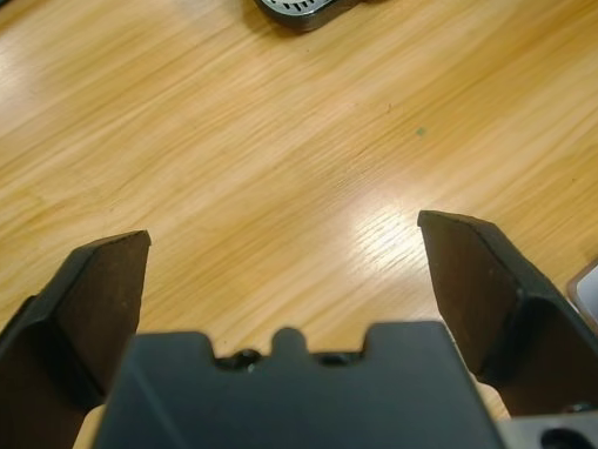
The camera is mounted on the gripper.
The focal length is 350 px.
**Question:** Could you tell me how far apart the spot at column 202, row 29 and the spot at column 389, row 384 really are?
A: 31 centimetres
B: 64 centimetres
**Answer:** A: 31 centimetres

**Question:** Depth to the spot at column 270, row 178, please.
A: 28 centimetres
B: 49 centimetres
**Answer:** A: 28 centimetres

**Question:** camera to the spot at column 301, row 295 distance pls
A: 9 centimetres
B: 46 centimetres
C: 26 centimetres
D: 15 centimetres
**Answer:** C: 26 centimetres

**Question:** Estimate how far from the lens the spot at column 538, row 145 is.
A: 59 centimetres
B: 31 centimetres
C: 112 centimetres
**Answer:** B: 31 centimetres

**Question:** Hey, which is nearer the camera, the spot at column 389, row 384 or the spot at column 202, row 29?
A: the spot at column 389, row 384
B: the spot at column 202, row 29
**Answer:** A: the spot at column 389, row 384

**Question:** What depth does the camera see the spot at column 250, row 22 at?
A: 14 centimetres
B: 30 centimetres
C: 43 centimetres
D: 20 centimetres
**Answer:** B: 30 centimetres

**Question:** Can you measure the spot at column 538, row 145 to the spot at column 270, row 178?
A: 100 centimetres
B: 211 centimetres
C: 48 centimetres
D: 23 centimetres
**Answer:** D: 23 centimetres

